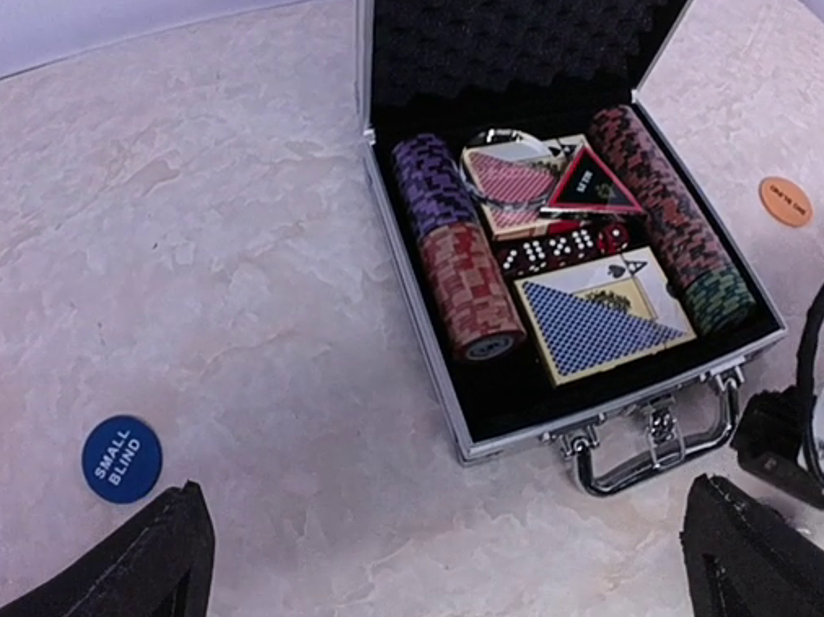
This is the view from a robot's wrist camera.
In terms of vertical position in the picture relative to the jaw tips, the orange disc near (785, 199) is further up.
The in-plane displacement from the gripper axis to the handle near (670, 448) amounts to 12 centimeters right and 14 centimeters down.
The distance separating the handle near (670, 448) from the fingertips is 23 centimeters.
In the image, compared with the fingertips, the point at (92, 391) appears higher.
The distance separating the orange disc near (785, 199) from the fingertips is 42 centimeters.
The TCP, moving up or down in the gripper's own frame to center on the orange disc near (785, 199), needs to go 6 centimeters down.
